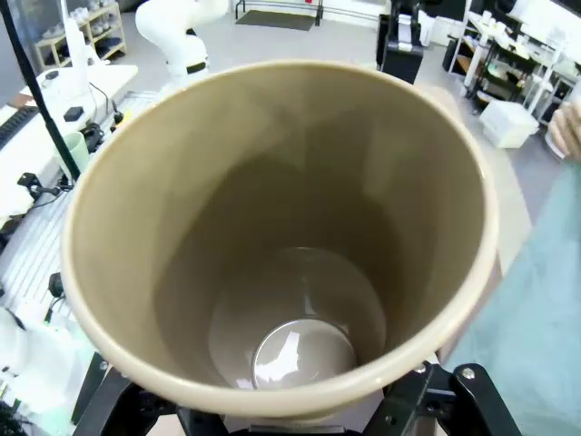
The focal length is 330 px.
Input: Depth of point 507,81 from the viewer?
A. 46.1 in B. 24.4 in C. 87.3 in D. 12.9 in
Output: C
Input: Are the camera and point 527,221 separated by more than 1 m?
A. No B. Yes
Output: B
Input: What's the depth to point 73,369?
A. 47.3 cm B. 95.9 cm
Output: A
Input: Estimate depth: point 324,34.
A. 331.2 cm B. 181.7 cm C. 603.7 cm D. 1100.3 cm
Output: A
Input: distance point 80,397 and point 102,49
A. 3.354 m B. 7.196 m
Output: A
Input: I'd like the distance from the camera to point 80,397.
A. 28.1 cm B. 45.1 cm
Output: B
